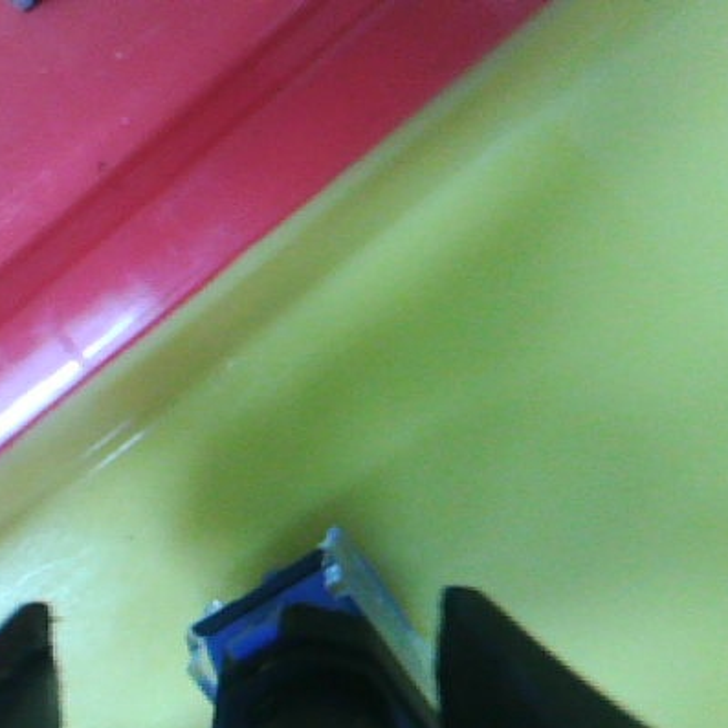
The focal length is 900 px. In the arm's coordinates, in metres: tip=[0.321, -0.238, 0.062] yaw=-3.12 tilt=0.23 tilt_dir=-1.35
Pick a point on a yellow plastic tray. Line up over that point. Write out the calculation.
Yellow plastic tray: at (530, 356)
Going straight down, the gripper lands at: (264, 666)
Gap right in the image: about 0.045 m
Gap up in the image: about 0.036 m
Image right, in the arm's axes = (cos(yaw), sin(yaw)) = (cos(-3.12), sin(-3.12)) = (-1.000, -0.022)
Image up, in the arm's axes = (-sin(yaw), cos(yaw)) = (0.022, -1.000)
Move = gap right * image right + gap up * image up = 0.045 * (-1.000, -0.022) + 0.036 * (0.022, -1.000) = (-0.044, -0.037) m
New position = tip + move = (0.321, -0.238) + (-0.044, -0.037) = (0.277, -0.275) m
Distance to move = sqrt((-0.044)^2 + (-0.037)^2) = 0.057 m
Already lined up (within 0.02 m)? 0.057 >= 0.02, so no
